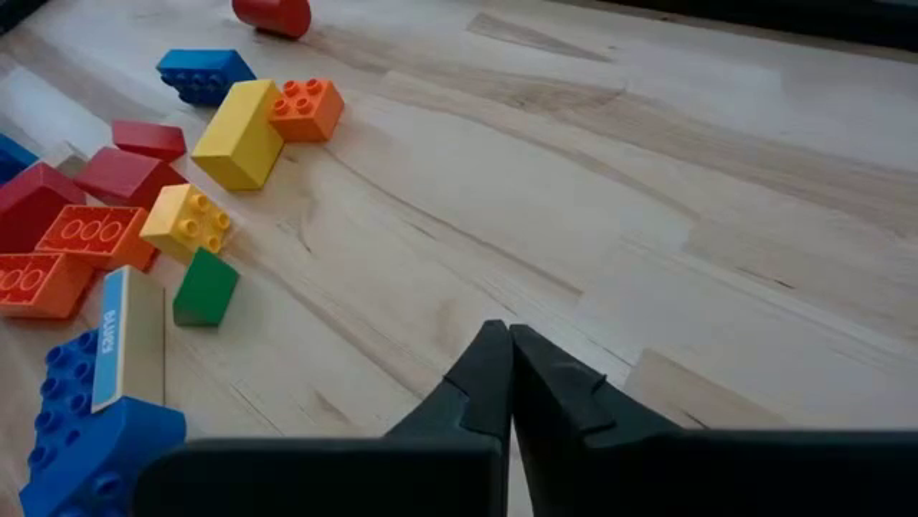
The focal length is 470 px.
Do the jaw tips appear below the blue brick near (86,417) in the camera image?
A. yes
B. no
B
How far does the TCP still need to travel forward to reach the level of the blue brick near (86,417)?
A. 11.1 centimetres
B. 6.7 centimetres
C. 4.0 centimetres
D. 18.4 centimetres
B
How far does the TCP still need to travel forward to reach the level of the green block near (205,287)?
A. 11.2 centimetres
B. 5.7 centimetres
A
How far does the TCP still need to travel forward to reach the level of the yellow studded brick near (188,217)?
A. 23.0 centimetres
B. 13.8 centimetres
B
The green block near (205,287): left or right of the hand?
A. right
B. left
B
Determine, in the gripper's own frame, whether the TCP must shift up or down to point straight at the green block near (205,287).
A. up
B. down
B
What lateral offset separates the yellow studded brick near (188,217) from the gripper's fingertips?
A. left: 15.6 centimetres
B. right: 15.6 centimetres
A
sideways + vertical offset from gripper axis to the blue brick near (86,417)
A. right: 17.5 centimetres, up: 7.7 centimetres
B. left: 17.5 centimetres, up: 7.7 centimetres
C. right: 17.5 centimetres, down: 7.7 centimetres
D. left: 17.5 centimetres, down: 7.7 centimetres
D
